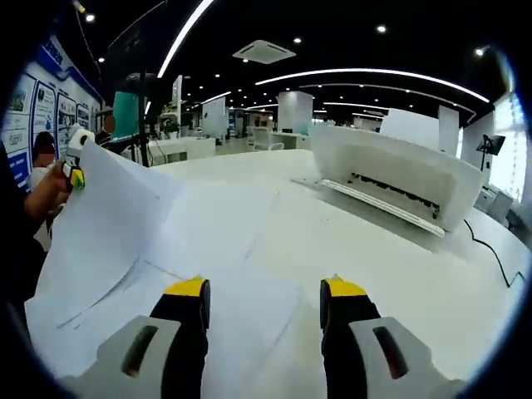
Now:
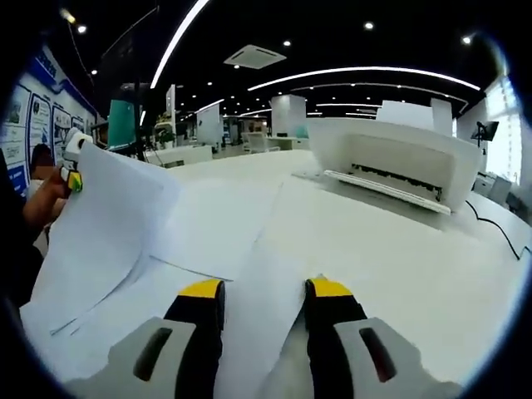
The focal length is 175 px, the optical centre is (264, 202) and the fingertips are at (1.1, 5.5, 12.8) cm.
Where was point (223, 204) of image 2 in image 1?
[220, 210]
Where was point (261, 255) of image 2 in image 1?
[253, 264]
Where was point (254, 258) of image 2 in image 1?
[247, 267]
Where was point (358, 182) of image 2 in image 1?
[355, 195]
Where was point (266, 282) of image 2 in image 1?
[255, 292]
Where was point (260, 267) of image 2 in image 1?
[250, 277]
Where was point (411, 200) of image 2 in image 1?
[406, 219]
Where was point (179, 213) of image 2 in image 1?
[177, 216]
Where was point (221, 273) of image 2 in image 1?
[212, 278]
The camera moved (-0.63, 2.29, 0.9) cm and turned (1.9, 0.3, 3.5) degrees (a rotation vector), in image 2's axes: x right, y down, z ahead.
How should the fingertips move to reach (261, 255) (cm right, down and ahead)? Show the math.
In image 1: (253, 264)
Lens distortion: too large to triangulate
Depth: about 15.9 cm
Right of the camera: about -0.3 cm
Down from the camera: about 5.0 cm
From the fingertips = (right, down, depth) - fingertips = (-0.3, 5.0, 15.9) - (1.1, 5.5, 12.8) = (-1.4, -0.5, 3.1) cm
If I closed now, would that point be between the fingertips? no
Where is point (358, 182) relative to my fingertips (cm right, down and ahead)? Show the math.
In image 1: (355, 195)
Lens distortion: too large to triangulate
Depth: about 28.5 cm
Right of the camera: about 17.1 cm
Down from the camera: about -3.6 cm
From the fingertips = (right, down, depth) - fingertips = (17.1, -3.6, 28.5) - (1.1, 5.5, 12.8) = (16.0, -9.1, 15.7) cm
If I closed now, would that point be between the fingertips? no
